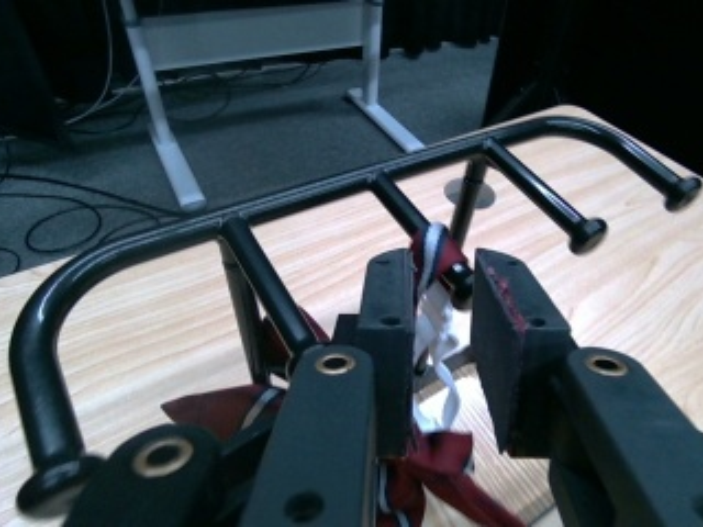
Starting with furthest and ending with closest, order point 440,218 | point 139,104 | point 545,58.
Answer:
point 139,104, point 545,58, point 440,218

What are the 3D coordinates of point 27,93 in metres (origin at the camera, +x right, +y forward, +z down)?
(-0.835, 1.313, -0.442)

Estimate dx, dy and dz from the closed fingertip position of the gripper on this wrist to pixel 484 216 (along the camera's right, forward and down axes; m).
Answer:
(0.100, 0.310, -0.050)

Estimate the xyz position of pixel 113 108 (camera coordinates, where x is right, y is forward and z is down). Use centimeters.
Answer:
(-84.0, 177.0, -55.0)

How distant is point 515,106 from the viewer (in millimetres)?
1355

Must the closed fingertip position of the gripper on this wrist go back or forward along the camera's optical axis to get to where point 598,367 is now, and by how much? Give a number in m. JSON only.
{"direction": "back", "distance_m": 0.045}

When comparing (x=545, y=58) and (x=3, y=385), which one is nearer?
(x=3, y=385)

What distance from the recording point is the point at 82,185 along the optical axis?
4.835ft

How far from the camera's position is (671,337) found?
33.2 cm

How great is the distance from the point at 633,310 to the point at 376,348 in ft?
1.139

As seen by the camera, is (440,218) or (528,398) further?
(440,218)

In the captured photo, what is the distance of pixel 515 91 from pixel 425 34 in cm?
93.8

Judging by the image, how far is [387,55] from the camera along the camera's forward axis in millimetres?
2142

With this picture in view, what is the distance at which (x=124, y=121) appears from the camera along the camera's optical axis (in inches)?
67.49

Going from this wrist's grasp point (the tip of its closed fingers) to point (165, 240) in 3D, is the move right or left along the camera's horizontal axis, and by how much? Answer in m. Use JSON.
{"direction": "left", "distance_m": 0.065}

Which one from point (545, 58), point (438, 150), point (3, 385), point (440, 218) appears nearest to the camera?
point (438, 150)

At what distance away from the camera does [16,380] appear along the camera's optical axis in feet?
0.310

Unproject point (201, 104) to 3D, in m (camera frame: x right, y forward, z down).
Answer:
(-0.542, 1.789, -0.580)

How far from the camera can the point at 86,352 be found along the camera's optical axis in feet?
1.050

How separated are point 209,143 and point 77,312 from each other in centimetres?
137.1

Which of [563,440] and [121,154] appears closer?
[563,440]

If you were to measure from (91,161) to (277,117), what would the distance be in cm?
61.0

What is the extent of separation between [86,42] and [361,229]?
1.694 metres

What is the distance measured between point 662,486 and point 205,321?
321 mm

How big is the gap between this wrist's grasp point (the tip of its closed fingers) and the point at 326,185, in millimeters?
47

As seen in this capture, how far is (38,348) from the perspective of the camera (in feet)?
0.320

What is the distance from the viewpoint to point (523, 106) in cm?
132.9
